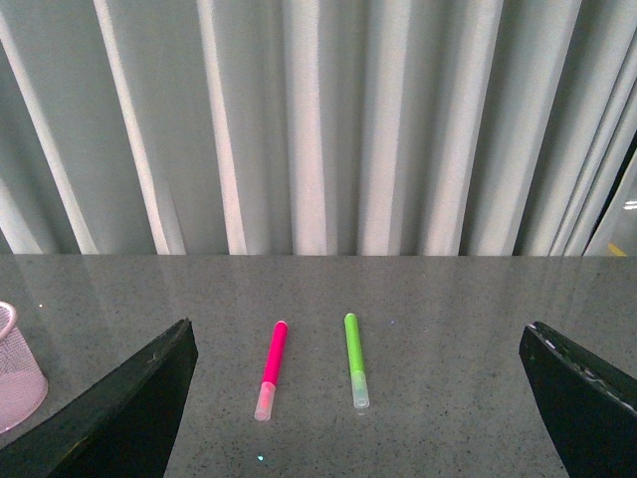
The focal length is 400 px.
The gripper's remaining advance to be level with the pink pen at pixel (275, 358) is 10 in.
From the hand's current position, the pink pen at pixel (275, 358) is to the left.
